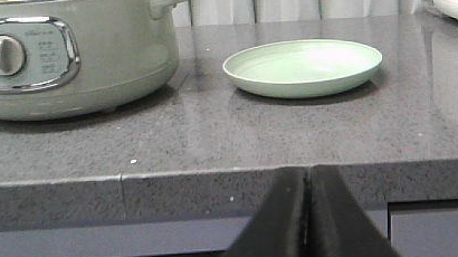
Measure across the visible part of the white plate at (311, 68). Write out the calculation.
True size ≈ 18.8 cm
Edges: (223, 68), (377, 68)
Size in the image = 377 − 223 = 154 px
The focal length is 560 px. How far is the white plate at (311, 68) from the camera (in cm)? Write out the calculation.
Depth = focal length × true size ÷ size in the image = 560 × 18.8 ÷ 154 = 68.4 cm
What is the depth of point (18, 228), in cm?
48.4
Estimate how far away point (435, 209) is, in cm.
49.8
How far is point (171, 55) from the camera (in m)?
0.66
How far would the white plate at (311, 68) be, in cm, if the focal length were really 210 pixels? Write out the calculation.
Depth = focal length × true size ÷ size in the image = 210 × 18.8 ÷ 154 = 25.6 cm
